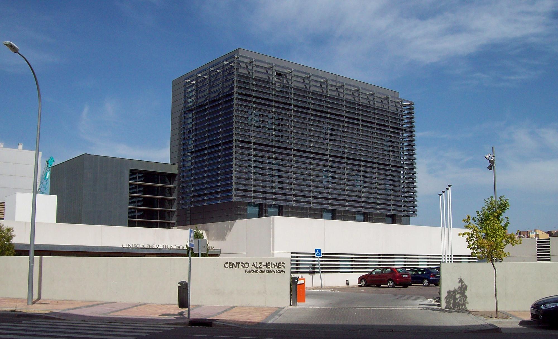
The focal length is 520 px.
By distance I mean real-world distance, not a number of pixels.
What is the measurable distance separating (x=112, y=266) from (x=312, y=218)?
21.7m

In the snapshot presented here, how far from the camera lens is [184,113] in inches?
1924

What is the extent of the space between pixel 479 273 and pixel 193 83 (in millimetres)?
33944

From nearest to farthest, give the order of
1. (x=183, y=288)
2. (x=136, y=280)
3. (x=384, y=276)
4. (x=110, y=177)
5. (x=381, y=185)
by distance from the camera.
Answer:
(x=183, y=288), (x=136, y=280), (x=384, y=276), (x=110, y=177), (x=381, y=185)

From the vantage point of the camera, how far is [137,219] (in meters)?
47.1

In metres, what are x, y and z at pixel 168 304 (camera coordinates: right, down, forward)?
(-4.86, 5.94, 22.62)

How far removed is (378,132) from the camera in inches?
2093

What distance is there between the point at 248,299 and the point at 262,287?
2.65ft

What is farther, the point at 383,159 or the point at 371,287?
the point at 383,159

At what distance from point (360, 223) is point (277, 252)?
9340 millimetres

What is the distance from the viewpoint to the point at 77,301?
2364 cm

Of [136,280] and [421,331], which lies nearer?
[421,331]

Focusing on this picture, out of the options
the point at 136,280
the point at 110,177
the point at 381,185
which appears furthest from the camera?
the point at 381,185

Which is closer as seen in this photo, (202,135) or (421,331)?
(421,331)

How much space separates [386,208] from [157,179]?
23122 mm

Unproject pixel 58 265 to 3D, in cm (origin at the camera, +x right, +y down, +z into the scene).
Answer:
(-1052, 457, 2455)

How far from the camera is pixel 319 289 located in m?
36.5

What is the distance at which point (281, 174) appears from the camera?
4500cm

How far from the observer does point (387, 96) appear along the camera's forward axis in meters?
54.6

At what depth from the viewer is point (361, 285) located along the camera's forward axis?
3956 centimetres

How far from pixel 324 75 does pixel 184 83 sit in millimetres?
13849

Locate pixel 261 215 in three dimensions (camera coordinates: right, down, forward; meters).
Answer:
(-1.53, 3.97, 44.41)

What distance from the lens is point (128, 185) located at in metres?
45.7
